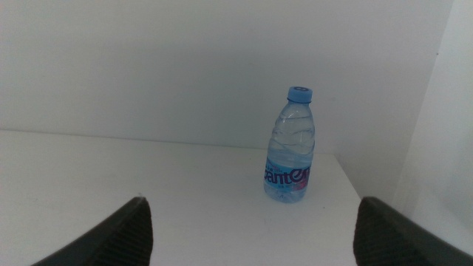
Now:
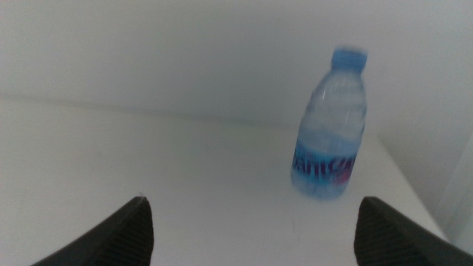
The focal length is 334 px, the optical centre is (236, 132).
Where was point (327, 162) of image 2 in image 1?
[288, 173]
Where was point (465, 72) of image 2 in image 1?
[396, 101]
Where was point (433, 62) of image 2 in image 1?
[371, 94]
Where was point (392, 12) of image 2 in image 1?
[337, 57]
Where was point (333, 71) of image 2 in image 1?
[289, 103]
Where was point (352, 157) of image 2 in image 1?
[307, 168]
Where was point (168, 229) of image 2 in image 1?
[170, 227]
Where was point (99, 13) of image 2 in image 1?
[105, 61]
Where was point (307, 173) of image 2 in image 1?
[275, 182]
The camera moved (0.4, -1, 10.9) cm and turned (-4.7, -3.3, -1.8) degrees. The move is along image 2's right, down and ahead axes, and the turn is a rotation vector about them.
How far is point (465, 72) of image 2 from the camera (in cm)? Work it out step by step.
Match in image 1: (396, 101)
Lens distortion: small
With the camera's turn undone = (396, 101) rotated by (4.7, 3.3, 1.8) degrees = (424, 77)
Parallax in x = 424 - 465 = -41 px
Pixels from centre = 424 - 236 = 188 px
Depth = (focal length * move right - pixels from centre * move ahead) / parallax = (334 * 0.4 - 188 * 10.9) / (-41) = (133.6 - 2049.2) / (-41) = -1915.6 / (-41) = 46.7 cm
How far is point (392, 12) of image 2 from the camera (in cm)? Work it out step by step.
Match in image 1: (337, 57)
Lens distortion: small
With the camera's turn undone = (337, 57) rotated by (4.7, 3.3, 1.8) degrees = (364, 29)
Parallax in x = 364 - 392 = -28 px
Pixels from centre = 364 - 236 = 128 px
Depth = (focal length * move right - pixels from centre * move ahead) / parallax = (334 * 0.4 - 128 * 10.9) / (-28) = (133.6 - 1395.2) / (-28) = -1261.6 / (-28) = 45.1 cm
